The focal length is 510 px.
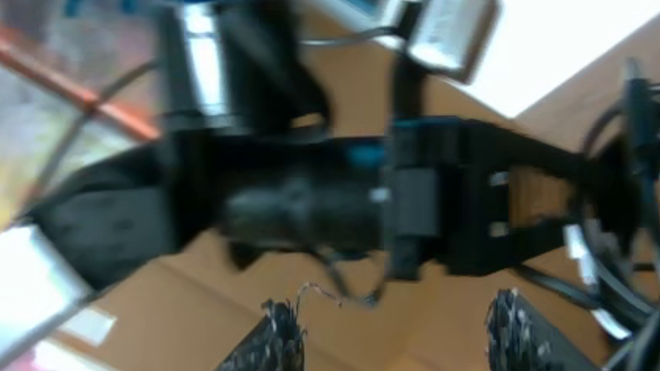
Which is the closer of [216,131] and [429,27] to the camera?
[429,27]

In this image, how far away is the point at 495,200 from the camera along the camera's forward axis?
0.202 metres

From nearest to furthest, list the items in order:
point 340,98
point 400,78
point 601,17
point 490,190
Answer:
point 490,190, point 400,78, point 601,17, point 340,98

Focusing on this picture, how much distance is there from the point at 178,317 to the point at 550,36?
31.15 inches

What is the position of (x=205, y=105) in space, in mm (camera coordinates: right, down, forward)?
(-57, -38, 240)

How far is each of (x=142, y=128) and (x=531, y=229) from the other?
938 millimetres

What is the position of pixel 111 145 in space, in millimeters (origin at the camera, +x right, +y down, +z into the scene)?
(-416, -78, 1013)

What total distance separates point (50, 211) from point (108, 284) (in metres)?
0.045

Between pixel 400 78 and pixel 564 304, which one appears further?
pixel 564 304

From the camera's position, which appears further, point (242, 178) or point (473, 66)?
point (242, 178)

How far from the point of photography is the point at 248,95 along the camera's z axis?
231 mm

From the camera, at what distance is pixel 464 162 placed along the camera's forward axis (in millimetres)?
199

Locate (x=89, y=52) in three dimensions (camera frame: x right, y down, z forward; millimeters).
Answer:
(-477, -268, 1045)

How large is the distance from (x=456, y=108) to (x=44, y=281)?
0.903 meters

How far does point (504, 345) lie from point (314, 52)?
1.026 meters

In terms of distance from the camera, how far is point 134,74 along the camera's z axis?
3.400 ft

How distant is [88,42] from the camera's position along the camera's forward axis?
104.8 centimetres

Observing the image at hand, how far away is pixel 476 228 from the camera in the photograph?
0.657ft

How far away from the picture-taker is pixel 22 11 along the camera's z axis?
104.0 cm

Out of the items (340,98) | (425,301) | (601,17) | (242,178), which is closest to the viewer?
(242,178)

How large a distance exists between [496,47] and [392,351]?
0.596m

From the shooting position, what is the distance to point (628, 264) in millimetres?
189

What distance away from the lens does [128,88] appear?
1029 millimetres
